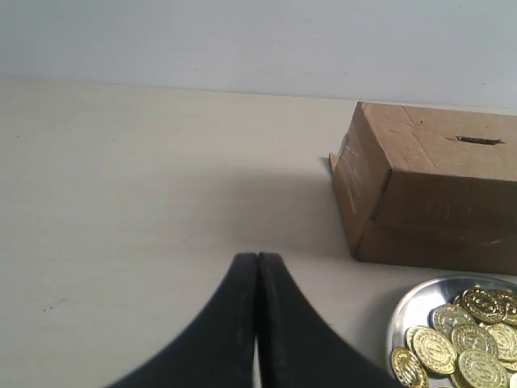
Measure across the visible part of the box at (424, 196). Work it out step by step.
Actual size ≈ 16.4 cm
Endpoints: (418, 266), (432, 108)
Apparent size = √((432 - 418)² + (266 - 108)²) = 159 px
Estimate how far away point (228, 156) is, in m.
0.505
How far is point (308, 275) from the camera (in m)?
0.354
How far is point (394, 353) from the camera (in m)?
0.282
